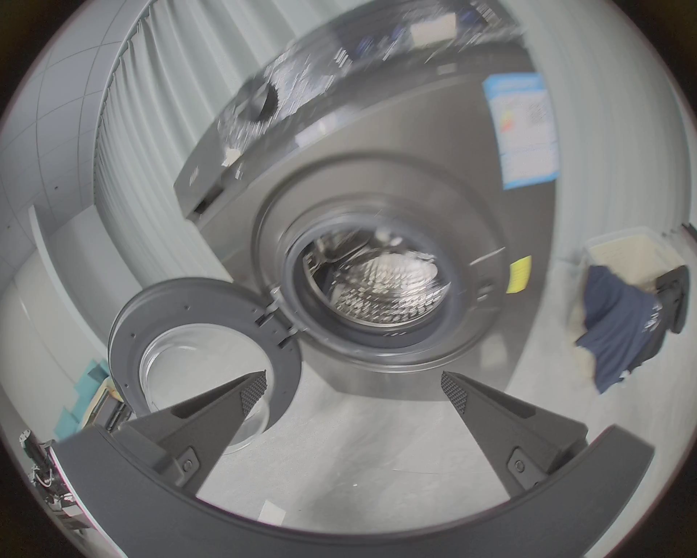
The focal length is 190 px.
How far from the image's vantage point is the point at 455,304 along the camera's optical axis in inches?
10.73

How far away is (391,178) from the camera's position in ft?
0.644

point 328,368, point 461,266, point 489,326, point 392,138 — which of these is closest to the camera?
point 392,138

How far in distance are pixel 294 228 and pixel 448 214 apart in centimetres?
21.7

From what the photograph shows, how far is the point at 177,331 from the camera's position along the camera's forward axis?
27.0cm

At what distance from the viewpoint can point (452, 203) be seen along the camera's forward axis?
0.629 feet

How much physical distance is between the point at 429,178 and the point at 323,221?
14.7 cm

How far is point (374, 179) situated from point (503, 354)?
401 millimetres

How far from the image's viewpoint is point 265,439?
613 millimetres

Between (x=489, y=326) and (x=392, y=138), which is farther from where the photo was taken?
(x=489, y=326)

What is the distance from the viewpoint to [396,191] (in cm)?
20.6

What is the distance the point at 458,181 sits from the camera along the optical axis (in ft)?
0.565

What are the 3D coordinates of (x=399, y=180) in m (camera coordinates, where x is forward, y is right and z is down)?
(0.195, 0.057, -0.110)

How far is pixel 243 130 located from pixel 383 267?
0.530 metres

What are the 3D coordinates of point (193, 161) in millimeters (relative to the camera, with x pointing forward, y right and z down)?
(243, -277, -209)

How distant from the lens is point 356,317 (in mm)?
498

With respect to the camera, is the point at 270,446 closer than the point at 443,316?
No
